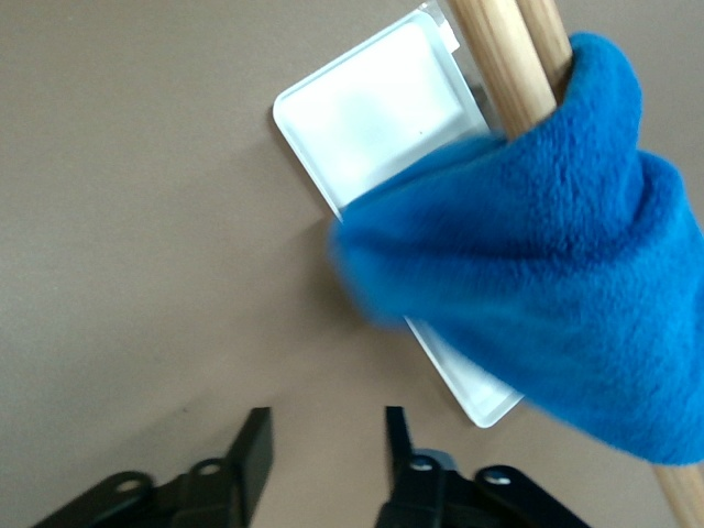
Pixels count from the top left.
lateral move to align with the rack at column 374, row 122 (cm): 2.1 to the right
claw tip to the towel at column 550, row 275 distance (cm): 9.9
the rack at column 374, row 122 depth along approach from the fingertips (cm): 8.3
